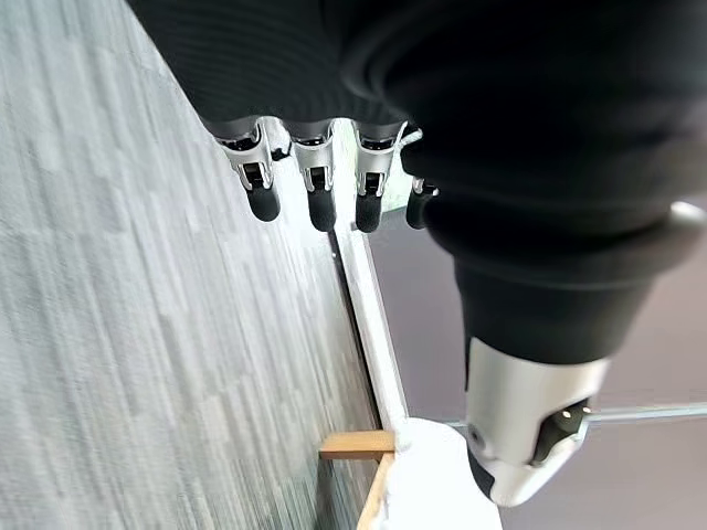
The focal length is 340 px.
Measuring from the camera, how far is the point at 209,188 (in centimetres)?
104.0

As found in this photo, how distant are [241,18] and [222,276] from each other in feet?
3.392

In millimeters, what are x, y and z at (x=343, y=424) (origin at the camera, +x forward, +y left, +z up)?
(1588, 82, -643)

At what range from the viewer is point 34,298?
1.917 feet

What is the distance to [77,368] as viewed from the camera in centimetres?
62.7

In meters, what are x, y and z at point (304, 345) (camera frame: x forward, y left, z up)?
(1.394, 0.229, -0.243)

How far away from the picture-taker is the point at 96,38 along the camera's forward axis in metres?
0.774

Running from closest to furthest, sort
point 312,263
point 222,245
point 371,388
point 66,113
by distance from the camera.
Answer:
1. point 66,113
2. point 222,245
3. point 312,263
4. point 371,388

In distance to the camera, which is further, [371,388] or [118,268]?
[371,388]

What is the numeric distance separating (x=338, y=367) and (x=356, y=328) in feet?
1.172

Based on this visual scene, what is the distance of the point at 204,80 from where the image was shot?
0.084m

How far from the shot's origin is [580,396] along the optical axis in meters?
0.089

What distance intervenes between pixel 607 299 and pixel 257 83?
8.9 centimetres

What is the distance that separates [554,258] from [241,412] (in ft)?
3.507

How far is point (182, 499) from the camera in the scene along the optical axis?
0.769 m

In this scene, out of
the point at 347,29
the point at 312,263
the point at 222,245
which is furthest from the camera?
the point at 312,263

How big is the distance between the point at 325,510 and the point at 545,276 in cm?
151.2

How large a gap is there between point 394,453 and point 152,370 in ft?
2.805

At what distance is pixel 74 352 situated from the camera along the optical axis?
625mm

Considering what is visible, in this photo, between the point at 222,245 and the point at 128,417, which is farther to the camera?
the point at 222,245

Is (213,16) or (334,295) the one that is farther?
(334,295)

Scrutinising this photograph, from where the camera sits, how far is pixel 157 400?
762 mm

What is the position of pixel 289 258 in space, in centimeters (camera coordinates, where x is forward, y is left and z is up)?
(141.1, 29.1, 10.8)
